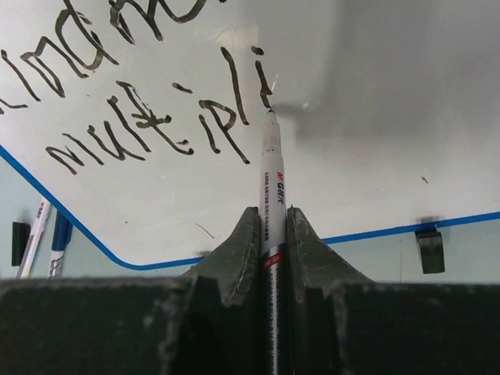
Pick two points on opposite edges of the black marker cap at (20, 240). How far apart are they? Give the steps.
True span ≈ 3.9 cm
Edges: (20, 265), (21, 223)
Span in pixels = sqrt((21 - 20)^2 + (265 - 223)^2) = 42 px
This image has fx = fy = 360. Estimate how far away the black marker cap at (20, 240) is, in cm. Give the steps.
Distance from the camera = focal length * true span / span in pixels = 360 * 3.9 / 42 = 33.4 cm
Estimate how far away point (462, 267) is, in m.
0.222
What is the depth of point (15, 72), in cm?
16.9
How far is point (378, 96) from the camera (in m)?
0.163
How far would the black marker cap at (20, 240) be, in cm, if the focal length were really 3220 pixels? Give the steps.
Distance from the camera = focal length * true span / span in pixels = 3220 * 3.9 / 42 = 299.0 cm
